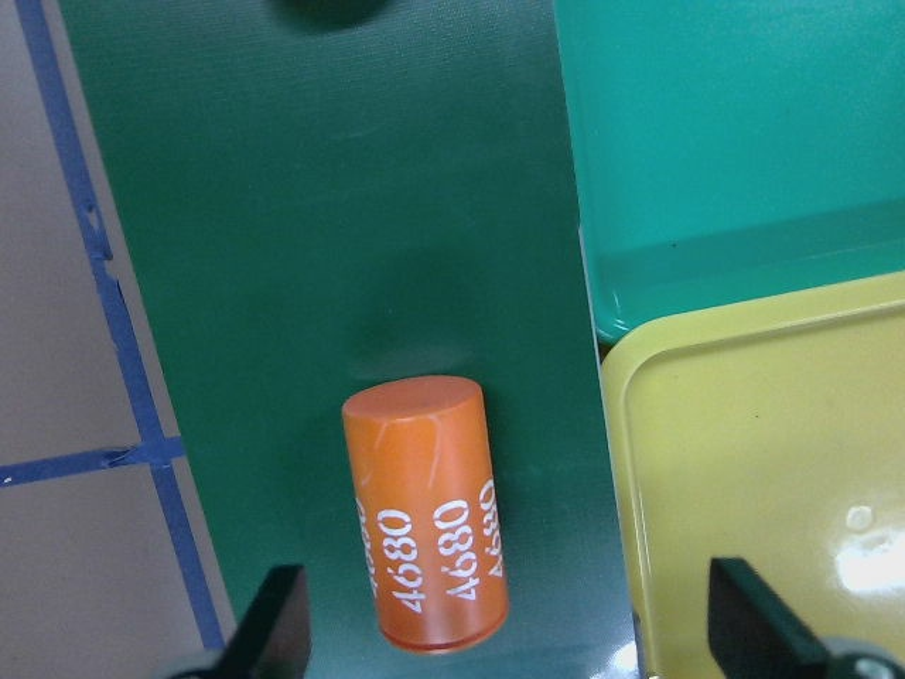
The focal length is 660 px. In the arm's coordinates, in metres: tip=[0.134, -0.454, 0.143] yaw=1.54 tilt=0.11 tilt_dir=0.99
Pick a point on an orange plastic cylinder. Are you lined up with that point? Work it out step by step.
Orange plastic cylinder: pixel (416, 430)
Spot straight below the gripper: (481, 505)
Error right in the picture ≈ -0.019 m
Error up in the picture ≈ 0.027 m
Picture right, in the arm's axes = (cos(yaw), sin(yaw)) = (cos(1.54), sin(1.54)) = (0.031, 1.000)
Picture up, in the arm's axes = (-sin(yaw), cos(yaw)) = (-1.000, 0.031)
Move = error right × picture right + error up × picture up = -0.019 × (0.031, 1.000) + 0.027 × (-1.000, 0.031) = (-0.028, -0.018) m
New position = tip + move = (0.134, -0.454) + (-0.028, -0.018) = (0.106, -0.472) m
Length of the move = √((-0.028)² + (-0.018)²) = 0.033 m
Lined up (within 0.02 m)? 0.033 ≥ 0.02, so no
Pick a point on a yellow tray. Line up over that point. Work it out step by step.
Yellow tray: pixel (755, 413)
Spot straight below the gripper: (481, 505)
Error right in the picture ≈ 0.147 m
Error up in the picture ≈ -0.008 m, ignoring height (the point only appears above the landing spot because of the viewpoint)
Picture right, in the arm's axes = (cos(yaw), sin(yaw)) = (cos(1.54), sin(1.54)) = (0.031, 1.000)
Picture up, in the arm's axes = (-sin(yaw), cos(yaw)) = (-1.000, 0.031)
Move = error right × picture right + error up × picture up = 0.147 × (0.031, 1.000) + (-0.008) × (-1.000, 0.031) = (0.013, 0.147) m
New position = tip + move = (0.134, -0.454) + (0.013, 0.147) = (0.147, -0.307) m
Length of the move = √(0.013² + 0.147²) = 0.148 m
Lined up already (within 0.02 m)? 0.148 ≥ 0.02, so no
